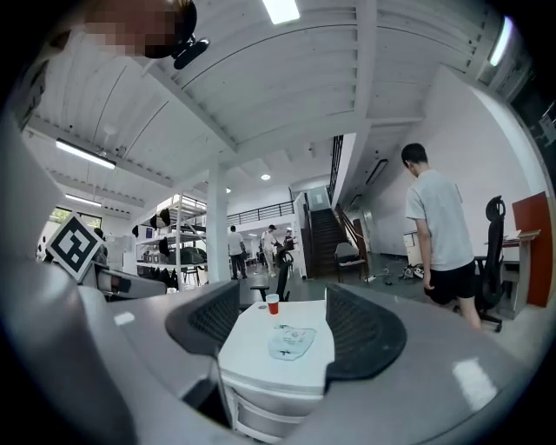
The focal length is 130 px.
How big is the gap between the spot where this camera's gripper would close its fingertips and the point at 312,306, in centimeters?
75.8

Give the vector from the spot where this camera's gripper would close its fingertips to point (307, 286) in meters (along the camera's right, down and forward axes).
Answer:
(0.568, 1.414, 2.492)

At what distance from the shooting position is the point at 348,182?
3.292m

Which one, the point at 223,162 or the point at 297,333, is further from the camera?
the point at 223,162

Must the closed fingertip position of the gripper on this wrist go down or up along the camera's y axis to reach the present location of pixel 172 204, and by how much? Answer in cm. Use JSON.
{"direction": "up", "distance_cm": 25.1}

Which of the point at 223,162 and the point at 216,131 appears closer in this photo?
the point at 216,131

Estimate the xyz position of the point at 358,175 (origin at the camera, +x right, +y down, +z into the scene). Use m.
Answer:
(2.220, -1.243, 3.334)

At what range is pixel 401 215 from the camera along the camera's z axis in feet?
8.384

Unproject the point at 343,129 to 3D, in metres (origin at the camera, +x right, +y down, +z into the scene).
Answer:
(0.925, -1.310, 1.608)

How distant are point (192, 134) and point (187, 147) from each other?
341 millimetres

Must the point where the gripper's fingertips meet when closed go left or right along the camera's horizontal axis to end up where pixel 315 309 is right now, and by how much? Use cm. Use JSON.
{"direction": "right", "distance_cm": 20.0}

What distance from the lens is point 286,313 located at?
24.89 inches

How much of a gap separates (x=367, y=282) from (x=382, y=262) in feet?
5.536

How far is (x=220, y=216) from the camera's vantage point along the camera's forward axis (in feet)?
6.247

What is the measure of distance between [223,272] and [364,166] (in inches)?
152.66

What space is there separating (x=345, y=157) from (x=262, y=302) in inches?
120.05

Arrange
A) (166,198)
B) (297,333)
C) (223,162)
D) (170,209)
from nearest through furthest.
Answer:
1. (297,333)
2. (170,209)
3. (223,162)
4. (166,198)

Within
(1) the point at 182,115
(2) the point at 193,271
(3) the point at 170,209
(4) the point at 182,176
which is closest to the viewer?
(1) the point at 182,115

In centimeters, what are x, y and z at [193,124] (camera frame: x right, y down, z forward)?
(-125.8, -134.4, 142.3)

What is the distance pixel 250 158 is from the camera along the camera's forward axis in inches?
80.25

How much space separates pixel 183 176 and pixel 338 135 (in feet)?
10.116

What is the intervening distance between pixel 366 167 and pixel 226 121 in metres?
3.363

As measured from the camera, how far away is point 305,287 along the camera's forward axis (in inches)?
100.49

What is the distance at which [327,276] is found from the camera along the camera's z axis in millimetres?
3023

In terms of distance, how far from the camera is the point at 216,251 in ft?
5.554

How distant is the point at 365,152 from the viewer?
2.445 m

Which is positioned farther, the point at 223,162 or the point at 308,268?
the point at 308,268
